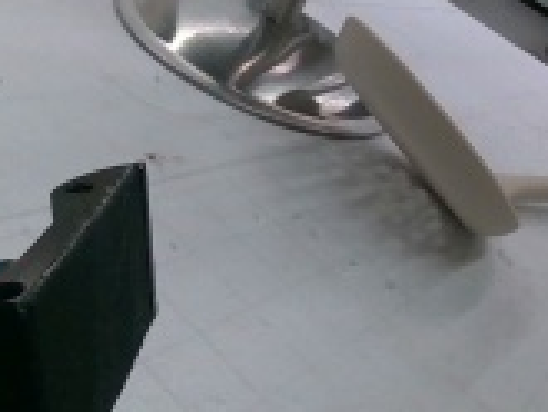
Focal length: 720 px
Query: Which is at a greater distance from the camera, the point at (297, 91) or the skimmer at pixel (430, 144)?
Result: That would be the point at (297, 91).
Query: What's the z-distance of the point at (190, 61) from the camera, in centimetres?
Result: Maybe 30.5 cm.
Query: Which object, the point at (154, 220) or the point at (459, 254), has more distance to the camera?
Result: The more distant is the point at (459, 254).
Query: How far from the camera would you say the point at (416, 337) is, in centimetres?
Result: About 22.4 cm from the camera.
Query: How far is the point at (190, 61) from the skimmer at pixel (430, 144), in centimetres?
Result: approx 11.6 cm
